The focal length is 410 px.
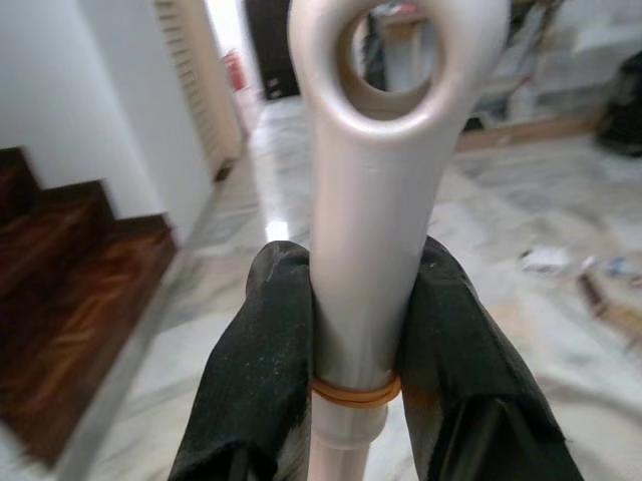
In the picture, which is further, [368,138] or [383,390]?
[383,390]

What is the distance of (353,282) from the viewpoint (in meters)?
0.07

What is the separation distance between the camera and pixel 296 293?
0.230ft

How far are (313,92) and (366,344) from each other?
4.7 cm

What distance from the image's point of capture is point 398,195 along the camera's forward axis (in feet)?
0.21

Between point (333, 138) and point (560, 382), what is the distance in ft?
3.25

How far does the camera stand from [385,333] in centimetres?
7.8

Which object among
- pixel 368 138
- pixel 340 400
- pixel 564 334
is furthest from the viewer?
pixel 564 334

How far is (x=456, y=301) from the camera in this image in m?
0.07

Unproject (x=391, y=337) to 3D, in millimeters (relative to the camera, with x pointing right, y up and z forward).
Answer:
(13, -19, 80)

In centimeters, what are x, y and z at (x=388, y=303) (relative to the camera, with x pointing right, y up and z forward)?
(1.2, -1.2, 7.4)

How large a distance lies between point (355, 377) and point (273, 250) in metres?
0.03

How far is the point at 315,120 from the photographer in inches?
2.45

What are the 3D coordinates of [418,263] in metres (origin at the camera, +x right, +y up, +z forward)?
(0.018, -0.004, 0.075)

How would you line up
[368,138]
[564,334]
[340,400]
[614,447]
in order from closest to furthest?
[368,138], [340,400], [614,447], [564,334]

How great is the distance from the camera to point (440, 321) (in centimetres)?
6.6

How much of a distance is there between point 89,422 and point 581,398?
1.03m

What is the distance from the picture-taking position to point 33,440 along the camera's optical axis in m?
0.77

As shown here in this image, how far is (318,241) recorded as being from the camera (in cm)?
7.2

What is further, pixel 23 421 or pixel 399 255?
pixel 23 421

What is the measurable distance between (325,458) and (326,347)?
44 mm

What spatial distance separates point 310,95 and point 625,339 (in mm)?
1102

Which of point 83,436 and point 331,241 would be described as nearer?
point 331,241
